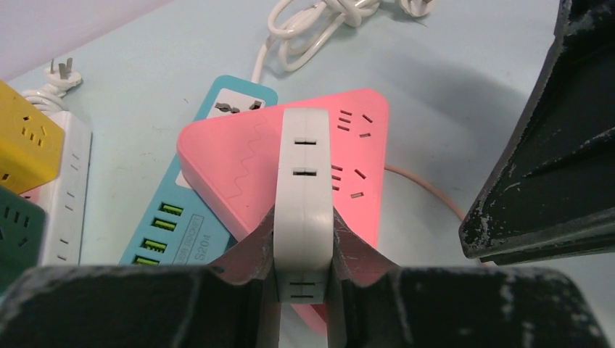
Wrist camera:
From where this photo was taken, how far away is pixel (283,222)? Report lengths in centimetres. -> 8.4 centimetres
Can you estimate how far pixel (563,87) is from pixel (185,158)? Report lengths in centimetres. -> 16.0 centimetres
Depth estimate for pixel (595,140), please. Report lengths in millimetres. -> 94 millimetres
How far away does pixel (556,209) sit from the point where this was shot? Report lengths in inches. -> 3.9 inches
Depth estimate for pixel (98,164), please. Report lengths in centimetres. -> 27.6 centimetres
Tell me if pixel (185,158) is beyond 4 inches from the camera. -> yes
